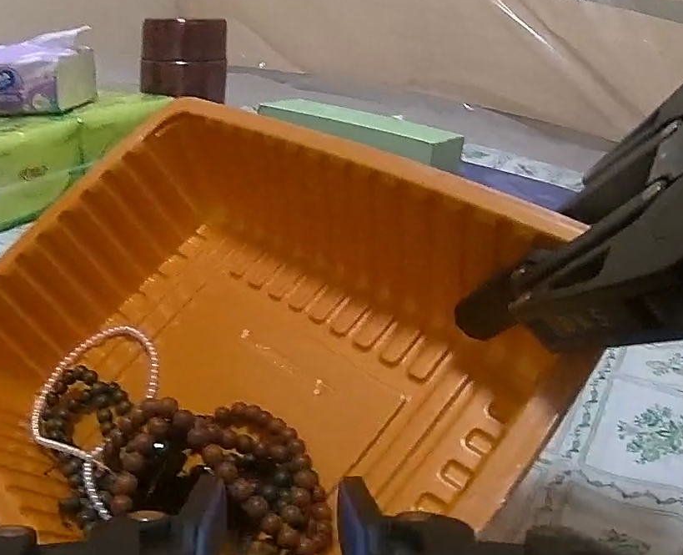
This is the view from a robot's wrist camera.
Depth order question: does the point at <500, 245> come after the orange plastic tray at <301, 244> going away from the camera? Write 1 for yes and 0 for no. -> 0
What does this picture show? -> It shows a robot's view of an orange tray with beaded strands inside, with a dark gripper at the tray's edge.
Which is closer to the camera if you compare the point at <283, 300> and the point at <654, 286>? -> The point at <654, 286>
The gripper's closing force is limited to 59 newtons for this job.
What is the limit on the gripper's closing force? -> 59 newtons
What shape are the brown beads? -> The brown beads are round.
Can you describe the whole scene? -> An orange plastic tray holding several beaded strands is tilted on a table with a patterned cloth, and a dark gripper is at its right edge. Behind it are a green box, a dark reddish-brown cylindrical object and some soft packs in green and purple wrapping. More dark gripper fingers show along the bottom of the view.
